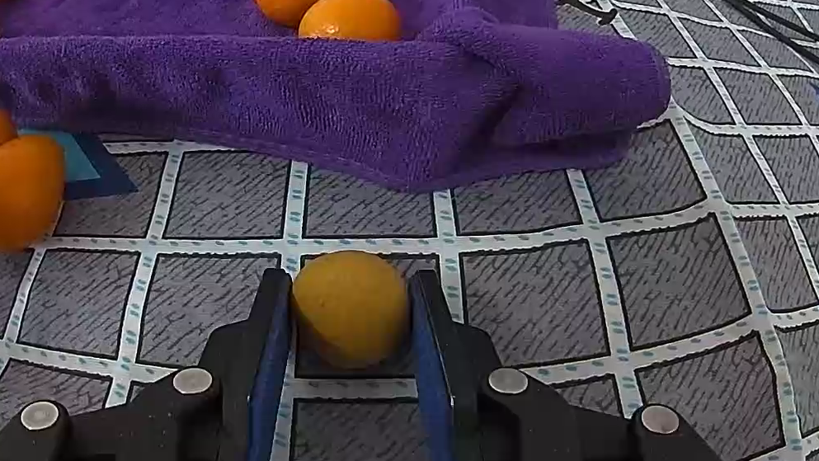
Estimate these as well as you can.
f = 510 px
Horizontal direction for moving the yellow fruit near 350,299 to the purple towel near 167,54? (left/right)
Answer: left
To get to the yellow fruit near 350,299, does the purple towel near 167,54 need to travel up or down in the frame?
Answer: down
Is the yellow fruit near 350,299 narrow enough for gripper fingers that max out at 5cm?
Answer: yes
